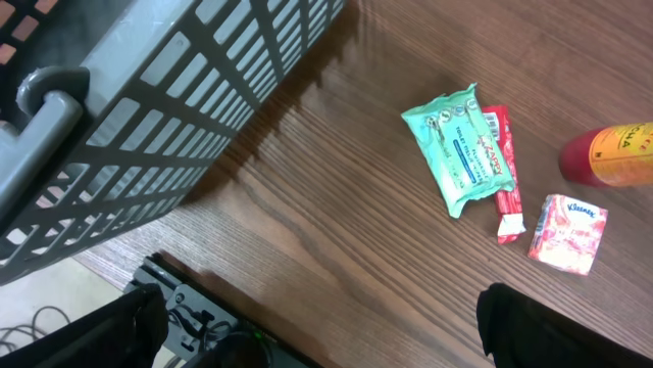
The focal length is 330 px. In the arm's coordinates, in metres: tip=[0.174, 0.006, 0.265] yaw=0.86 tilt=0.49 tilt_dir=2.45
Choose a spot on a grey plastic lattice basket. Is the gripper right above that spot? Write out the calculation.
Grey plastic lattice basket: at (141, 113)
Going straight down, the gripper lands at: (329, 223)
Gap right in the image ≈ -0.088 m
Gap up in the image ≈ 0.068 m
Image right, in the arm's axes = (cos(yaw), sin(yaw)) = (cos(0.86), sin(0.86)) = (0.652, 0.758)
Image up, in the arm's axes = (-sin(yaw), cos(yaw)) = (-0.758, 0.652)
Move = gap right * image right + gap up * image up = -0.088 * (0.652, 0.758) + 0.068 * (-0.758, 0.652) = (-0.109, -0.022) m
Target = tip + move = (0.174, 0.006) + (-0.109, -0.022) = (0.065, -0.016) m
Length of the move = sqrt((-0.109)^2 + (-0.022)^2) = 0.111 m
Lined up (within 0.02 m)? 0.111 >= 0.02, so no
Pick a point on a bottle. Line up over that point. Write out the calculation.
Bottle: at (606, 156)
Going straight down, the gripper lands at: (329, 223)
Gap right in the image ≈ 0.259 m
Gap up in the image ≈ 0.069 m
Image right, in the arm's axes = (cos(yaw), sin(yaw)) = (cos(0.86), sin(0.86)) = (0.652, 0.758)
Image up, in the arm's axes = (-sin(yaw), cos(yaw)) = (-0.758, 0.652)
Move = gap right * image right + gap up * image up = 0.259 * (0.652, 0.758) + 0.069 * (-0.758, 0.652) = (0.117, 0.241) m
Target = tip + move = (0.174, 0.006) + (0.117, 0.241) = (0.291, 0.247) m
Length of the move = sqrt(0.117^2 + 0.241^2) = 0.268 m
Lined up before the move (within 0.02 m)? 0.268 >= 0.02, so no
